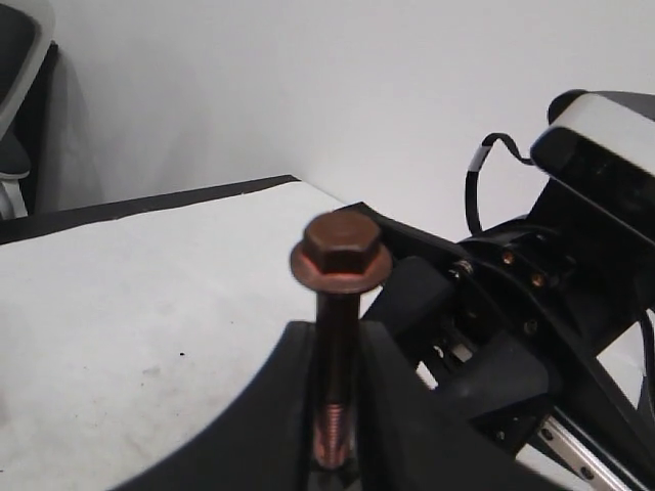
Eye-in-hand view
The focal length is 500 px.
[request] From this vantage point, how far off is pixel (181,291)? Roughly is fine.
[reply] 527 millimetres or so.
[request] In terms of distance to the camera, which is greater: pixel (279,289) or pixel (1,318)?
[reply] Pixel (279,289) is more distant.
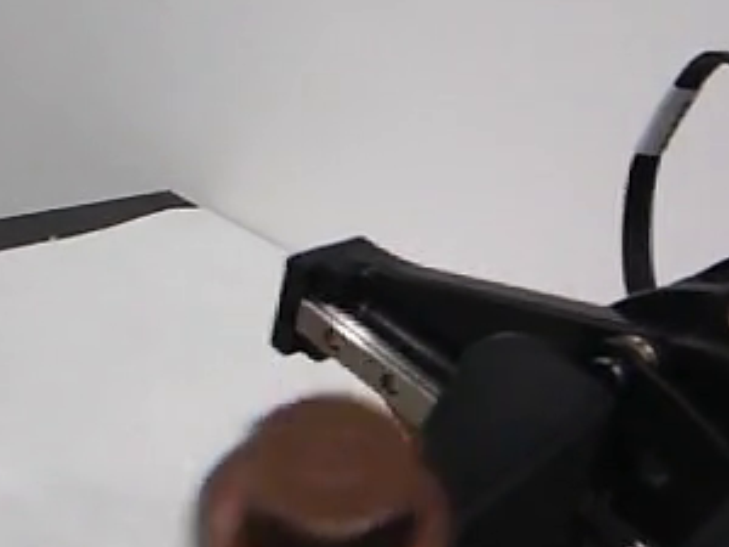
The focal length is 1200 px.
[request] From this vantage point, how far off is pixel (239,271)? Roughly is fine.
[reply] 815 millimetres or so.
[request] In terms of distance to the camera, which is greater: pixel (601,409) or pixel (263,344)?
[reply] Pixel (263,344) is more distant.
